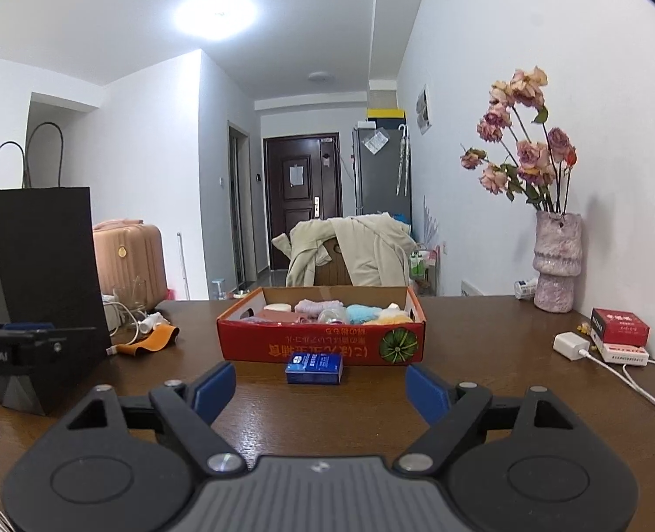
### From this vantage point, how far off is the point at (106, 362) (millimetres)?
486 mm

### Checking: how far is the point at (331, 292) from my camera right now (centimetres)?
70.1 cm

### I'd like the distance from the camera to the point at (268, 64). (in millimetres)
3213 mm

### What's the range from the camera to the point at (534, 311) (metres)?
0.667 m

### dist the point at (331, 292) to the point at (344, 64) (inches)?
141.7 in

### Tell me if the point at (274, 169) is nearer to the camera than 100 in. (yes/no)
No

